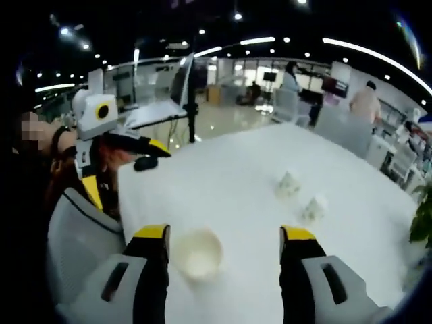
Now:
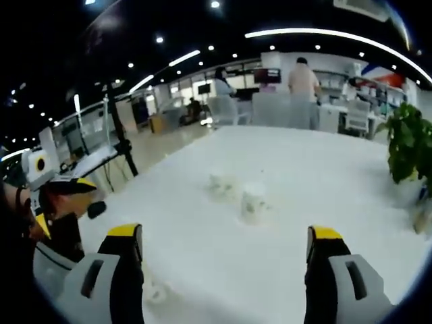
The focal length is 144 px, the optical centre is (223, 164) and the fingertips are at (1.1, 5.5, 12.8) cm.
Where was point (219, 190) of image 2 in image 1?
[287, 189]
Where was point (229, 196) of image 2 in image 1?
[292, 197]
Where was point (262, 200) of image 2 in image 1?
[324, 213]
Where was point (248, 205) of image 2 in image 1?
[310, 212]
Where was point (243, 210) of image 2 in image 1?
[304, 215]
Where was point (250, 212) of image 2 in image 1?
[310, 218]
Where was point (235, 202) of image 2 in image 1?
[296, 205]
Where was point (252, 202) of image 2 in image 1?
[315, 211]
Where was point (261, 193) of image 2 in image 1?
[324, 206]
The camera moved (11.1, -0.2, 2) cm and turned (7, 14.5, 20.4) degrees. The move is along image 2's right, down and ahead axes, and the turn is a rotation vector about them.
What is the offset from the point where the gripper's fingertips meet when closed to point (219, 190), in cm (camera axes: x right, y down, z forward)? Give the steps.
Same point in image 1: (287, 189)
Lens distortion: too large to triangulate
Depth ≈ 35.4 cm
Right of the camera ≈ -1.1 cm
Down from the camera ≈ 6.5 cm
From the fingertips = (right, down, depth) - fingertips = (-1.1, 6.5, 35.4) - (1.1, 5.5, 12.8) = (-2.2, 1.0, 22.6) cm
Between the fingers? no
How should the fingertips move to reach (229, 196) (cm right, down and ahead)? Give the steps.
Same point in image 1: (292, 197)
Lens distortion: too large to triangulate
Depth ≈ 37.2 cm
Right of the camera ≈ 1.7 cm
Down from the camera ≈ 8.3 cm
From the fingertips = (right, down, depth) - fingertips = (1.7, 8.3, 37.2) - (1.1, 5.5, 12.8) = (0.6, 2.8, 24.4) cm
Between the fingers? no
